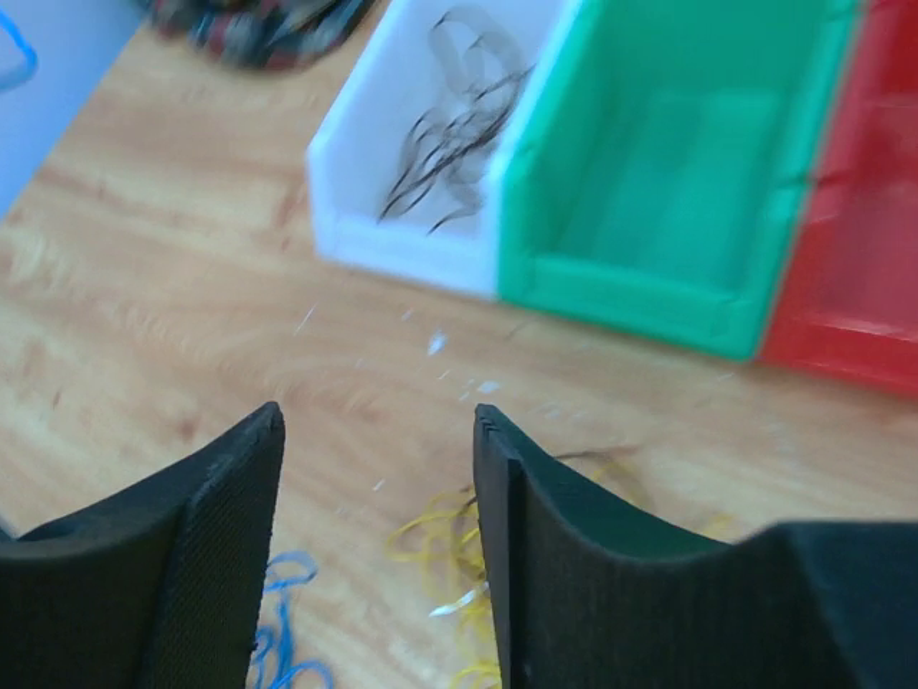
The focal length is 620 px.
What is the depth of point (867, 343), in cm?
23.7
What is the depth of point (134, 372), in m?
0.436
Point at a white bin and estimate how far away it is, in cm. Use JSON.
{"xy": [446, 259], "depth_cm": 32.9}
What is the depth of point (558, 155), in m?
0.312
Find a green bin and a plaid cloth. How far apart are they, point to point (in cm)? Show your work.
Green bin: at (657, 180), depth ≈ 34.6 cm
Plaid cloth: at (260, 35), depth ≈ 50.4 cm
Offset in the image plane ≈ 30.6 cm
Depth offset = 50.4 − 34.6 = 15.8 cm
Distance = √(offset in the image plane² + depth offset²) = √(30.6² + 15.8²) = 34.4 cm
